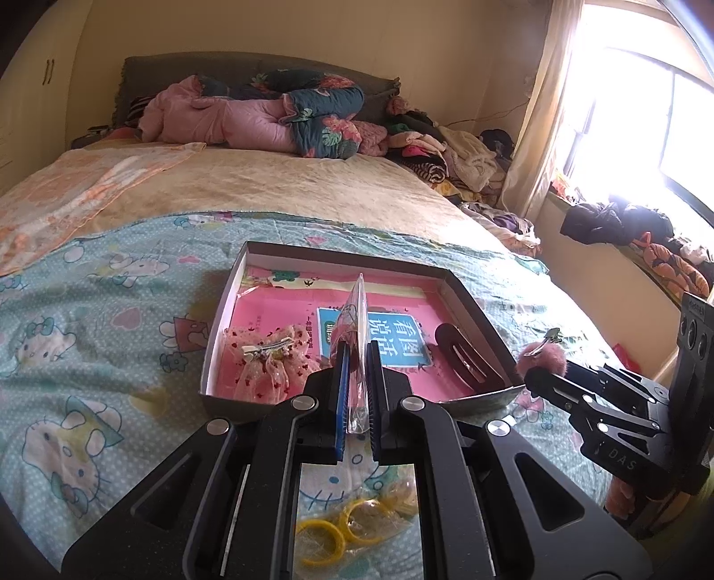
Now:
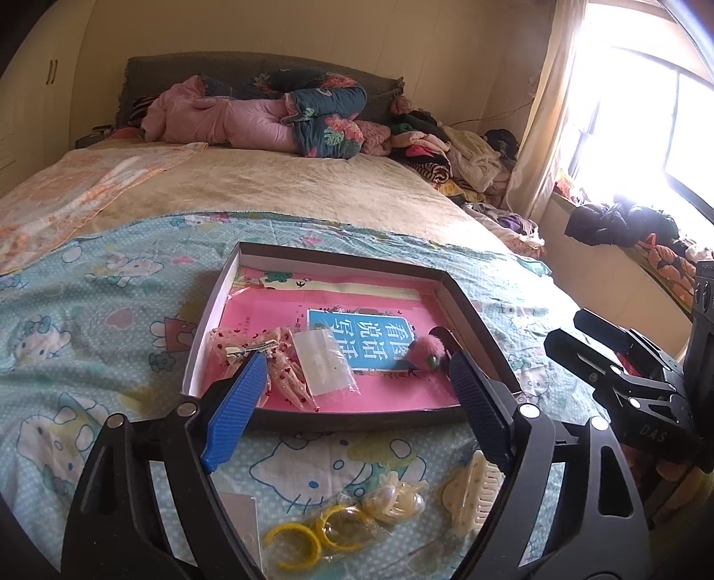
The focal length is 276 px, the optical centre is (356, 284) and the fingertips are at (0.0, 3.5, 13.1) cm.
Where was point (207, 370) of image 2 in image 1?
[221, 369]
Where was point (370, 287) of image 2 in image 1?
[376, 285]
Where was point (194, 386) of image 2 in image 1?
[210, 385]
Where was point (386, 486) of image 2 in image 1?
[406, 478]
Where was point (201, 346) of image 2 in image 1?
[215, 346]
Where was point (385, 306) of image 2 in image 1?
[392, 304]
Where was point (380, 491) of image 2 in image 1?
[400, 482]
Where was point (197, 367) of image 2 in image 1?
[212, 366]
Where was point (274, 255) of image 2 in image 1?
[281, 254]
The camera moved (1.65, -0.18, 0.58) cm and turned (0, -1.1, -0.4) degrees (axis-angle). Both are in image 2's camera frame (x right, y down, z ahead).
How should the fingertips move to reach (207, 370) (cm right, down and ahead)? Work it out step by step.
Same point in image 1: (221, 369)
Lens distortion: too large to triangulate
Depth by eye ≈ 19.8 cm
Right of the camera ≈ -12.4 cm
Down from the camera ≈ 7.2 cm
From the fingertips = (right, down, depth) - fingertips = (-12.4, 7.2, 19.8) - (0.0, 3.5, 13.1) = (-12.4, 3.7, 6.7) cm
Between the fingers? no
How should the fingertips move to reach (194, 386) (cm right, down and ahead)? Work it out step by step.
Same point in image 1: (210, 385)
Lens distortion: too large to triangulate
Depth by eye ≈ 17.2 cm
Right of the camera ≈ -12.2 cm
Down from the camera ≈ 7.7 cm
From the fingertips = (right, down, depth) - fingertips = (-12.2, 7.7, 17.2) - (0.0, 3.5, 13.1) = (-12.2, 4.2, 4.1) cm
Between the fingers? no
